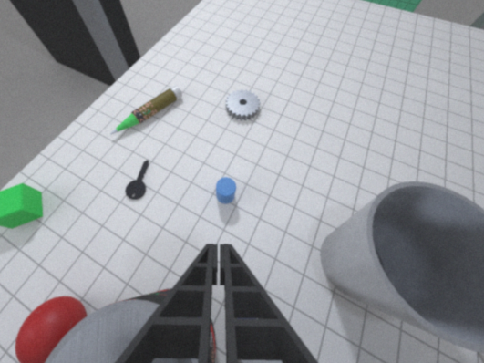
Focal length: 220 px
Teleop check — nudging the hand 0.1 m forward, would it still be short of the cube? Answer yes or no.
No

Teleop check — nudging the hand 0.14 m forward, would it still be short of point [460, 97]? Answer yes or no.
Yes

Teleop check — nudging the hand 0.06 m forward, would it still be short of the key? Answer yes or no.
Yes

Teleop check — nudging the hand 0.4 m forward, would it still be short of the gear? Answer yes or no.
No

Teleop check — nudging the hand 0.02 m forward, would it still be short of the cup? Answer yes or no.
Yes

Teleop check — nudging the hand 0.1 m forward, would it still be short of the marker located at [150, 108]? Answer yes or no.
Yes

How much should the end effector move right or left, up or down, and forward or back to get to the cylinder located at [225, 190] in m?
0.01 to the right, 0.00 up and 0.09 forward

